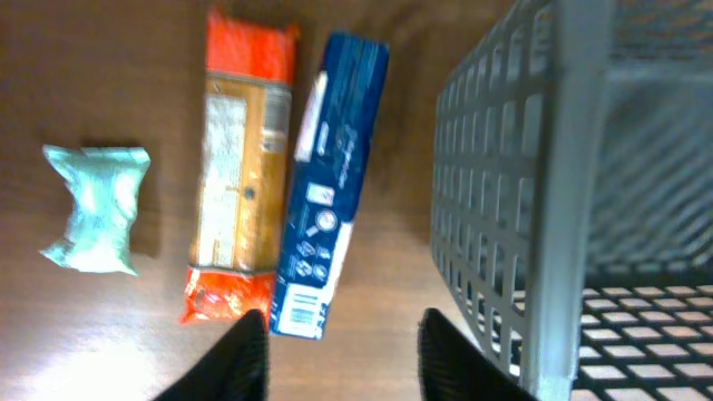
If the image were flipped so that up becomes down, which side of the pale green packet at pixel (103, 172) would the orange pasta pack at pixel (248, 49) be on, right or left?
right

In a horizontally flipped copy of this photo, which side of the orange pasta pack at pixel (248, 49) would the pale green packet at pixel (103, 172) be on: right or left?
right

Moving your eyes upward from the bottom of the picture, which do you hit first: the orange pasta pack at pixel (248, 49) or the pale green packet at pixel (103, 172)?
the pale green packet

